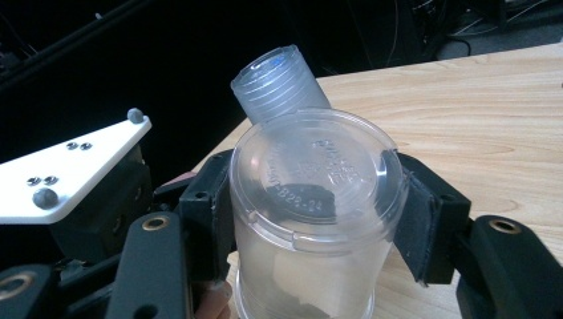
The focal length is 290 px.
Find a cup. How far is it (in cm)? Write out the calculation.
Location: (318, 180)
Opposite edges: (234, 213), (400, 213)
Apparent size = 400 − 234 = 166 px
Real size ≈ 4.5 cm
Depth = focal length × real size ÷ apparent size = 290 × 4.5 ÷ 166 = 7.9 cm
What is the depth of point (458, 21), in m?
1.76
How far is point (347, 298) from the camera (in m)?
0.09
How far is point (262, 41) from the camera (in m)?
1.31
